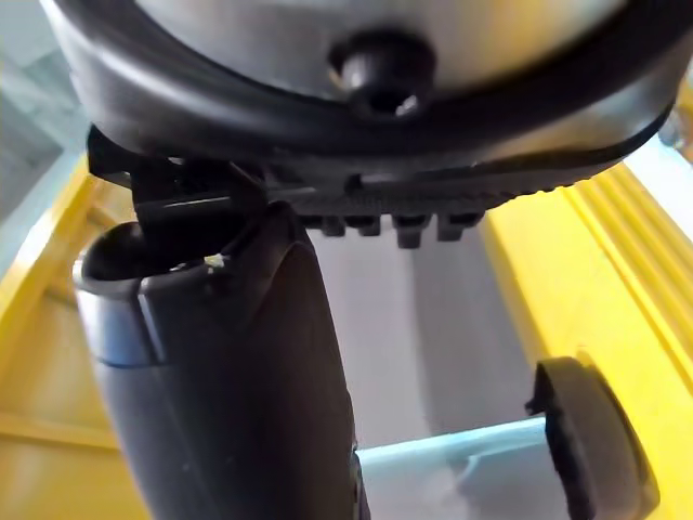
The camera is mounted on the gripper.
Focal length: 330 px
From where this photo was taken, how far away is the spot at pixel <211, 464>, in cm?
6.1
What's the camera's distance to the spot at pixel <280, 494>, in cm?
6.6
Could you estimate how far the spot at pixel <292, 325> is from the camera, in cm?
6.8
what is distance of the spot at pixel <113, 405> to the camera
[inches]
2.3
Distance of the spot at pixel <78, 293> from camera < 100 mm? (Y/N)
Y
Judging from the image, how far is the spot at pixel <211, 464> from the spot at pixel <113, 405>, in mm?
21
